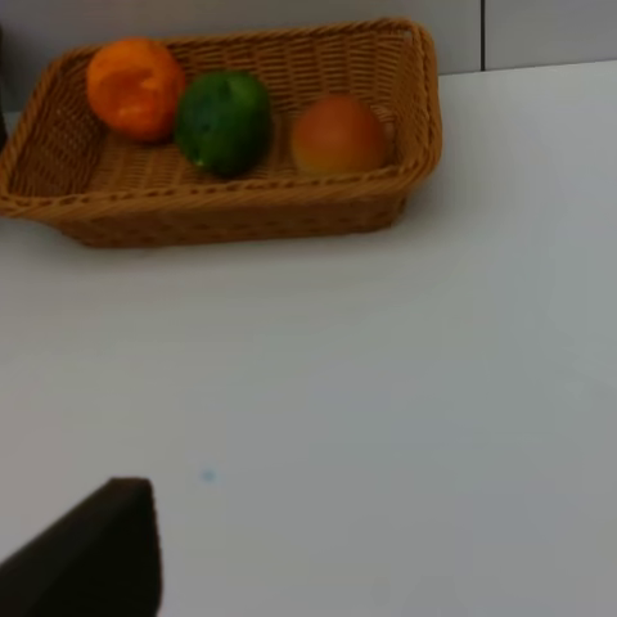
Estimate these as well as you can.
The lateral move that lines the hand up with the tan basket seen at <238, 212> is 100 millimeters left.
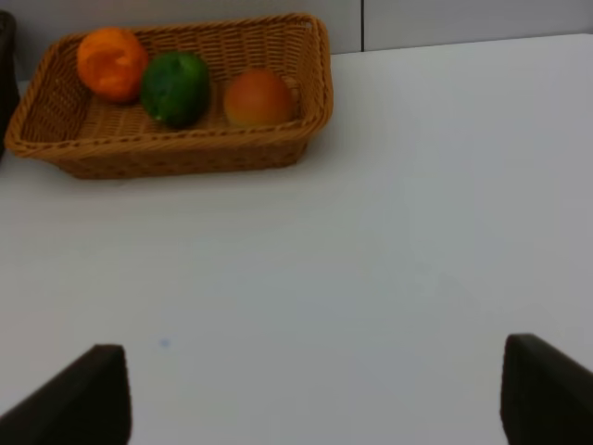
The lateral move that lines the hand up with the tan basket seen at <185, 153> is 100 millimeters left.
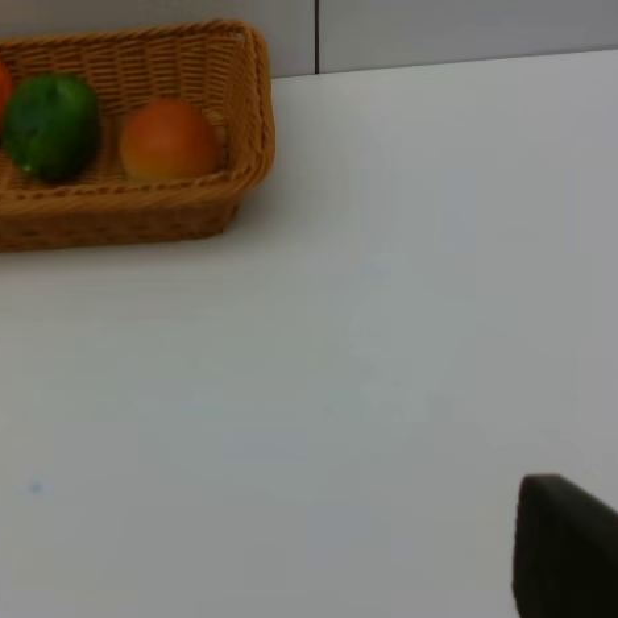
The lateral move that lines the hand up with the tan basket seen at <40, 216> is 113 millimeters left.
